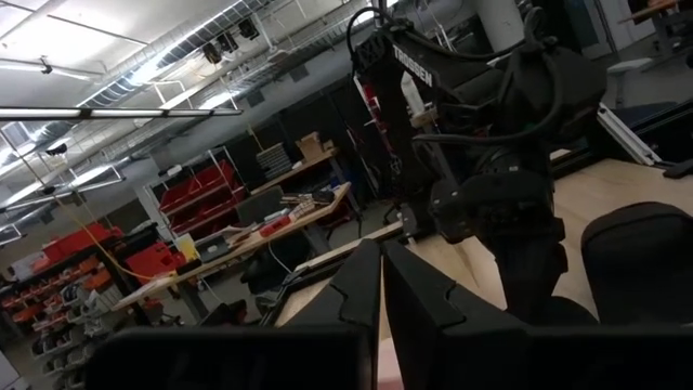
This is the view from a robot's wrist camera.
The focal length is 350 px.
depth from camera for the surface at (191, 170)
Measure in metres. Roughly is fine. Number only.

5.3

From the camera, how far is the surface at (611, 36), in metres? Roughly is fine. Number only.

4.3

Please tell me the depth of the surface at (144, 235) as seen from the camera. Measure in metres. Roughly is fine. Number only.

3.3

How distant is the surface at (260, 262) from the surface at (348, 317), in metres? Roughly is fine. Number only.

3.3

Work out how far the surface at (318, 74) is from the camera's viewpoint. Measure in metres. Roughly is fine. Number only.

5.2

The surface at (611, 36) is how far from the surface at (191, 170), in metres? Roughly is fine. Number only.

6.0

